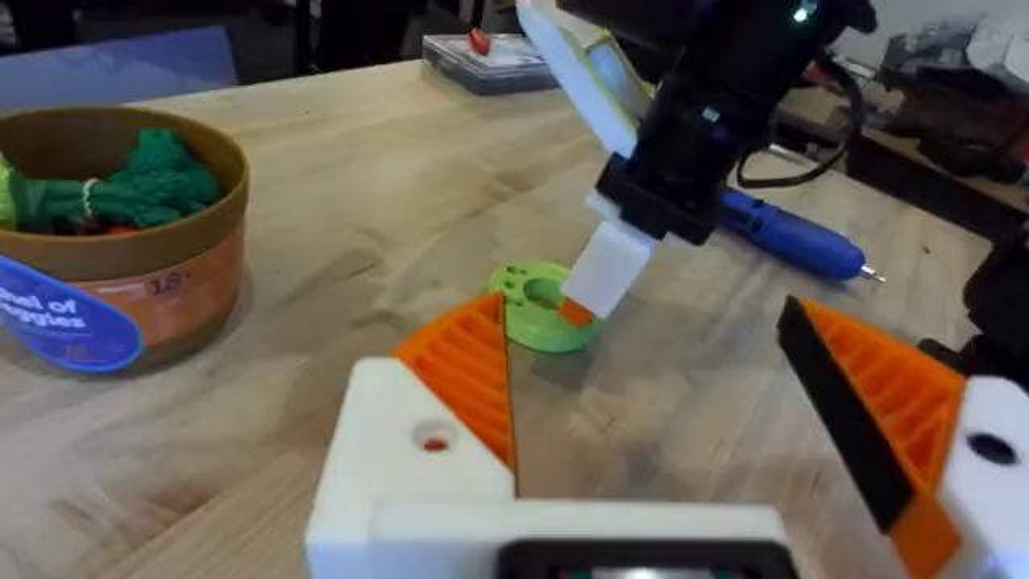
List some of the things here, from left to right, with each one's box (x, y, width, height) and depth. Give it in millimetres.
brown toy bucket: [0, 108, 249, 260], 297 mm
clear plastic case: [423, 34, 133, 61], 803 mm
small red object: [469, 27, 21, 28], 816 mm
green plastic ring: [487, 262, 114, 92], 452 mm
blue screwdriver: [720, 190, 166, 91], 588 mm

